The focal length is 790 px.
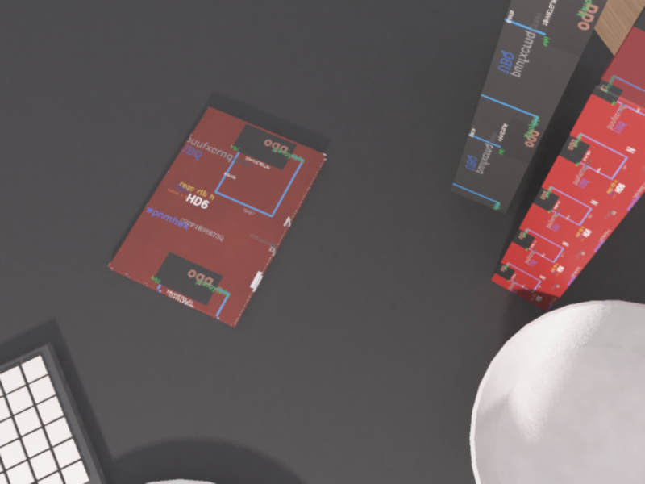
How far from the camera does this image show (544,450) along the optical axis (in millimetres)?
636

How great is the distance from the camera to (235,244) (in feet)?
2.308

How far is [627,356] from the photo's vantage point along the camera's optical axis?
66.8cm

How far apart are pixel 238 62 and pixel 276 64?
0.039 meters

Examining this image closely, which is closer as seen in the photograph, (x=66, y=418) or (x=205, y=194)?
(x=66, y=418)

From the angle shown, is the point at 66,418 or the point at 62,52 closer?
the point at 66,418

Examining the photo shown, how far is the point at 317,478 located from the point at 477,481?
127 mm

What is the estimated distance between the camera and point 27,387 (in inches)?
25.48

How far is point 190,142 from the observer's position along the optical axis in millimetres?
746

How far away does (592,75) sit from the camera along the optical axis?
787 millimetres

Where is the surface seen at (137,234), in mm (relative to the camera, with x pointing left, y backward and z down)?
(165, -708, -7)

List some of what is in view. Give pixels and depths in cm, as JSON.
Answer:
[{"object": "book", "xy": [219, 215], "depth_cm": 71.5}]

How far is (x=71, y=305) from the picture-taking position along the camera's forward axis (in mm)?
691

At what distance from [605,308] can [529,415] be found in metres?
0.106

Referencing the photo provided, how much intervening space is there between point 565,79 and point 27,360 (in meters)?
0.473

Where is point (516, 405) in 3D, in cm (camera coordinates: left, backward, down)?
(-15.9, -65.1, 13.4)

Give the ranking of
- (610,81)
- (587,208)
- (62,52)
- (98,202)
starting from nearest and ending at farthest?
(610,81), (587,208), (98,202), (62,52)

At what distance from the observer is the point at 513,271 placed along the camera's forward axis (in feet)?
2.168
